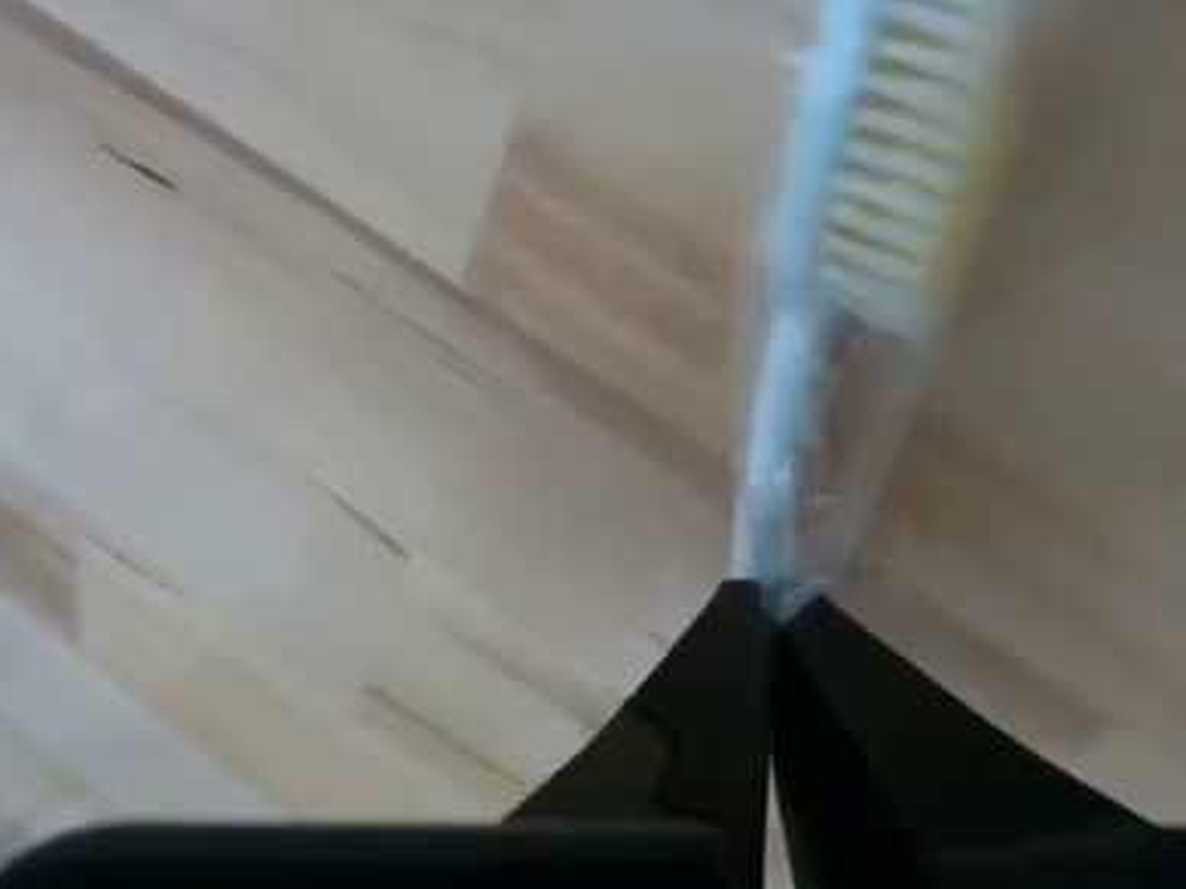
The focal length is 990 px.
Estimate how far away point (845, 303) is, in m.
0.100
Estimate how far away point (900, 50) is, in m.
0.086
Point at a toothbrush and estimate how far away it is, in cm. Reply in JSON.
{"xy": [900, 139], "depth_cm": 8.9}
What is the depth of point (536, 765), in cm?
15.6
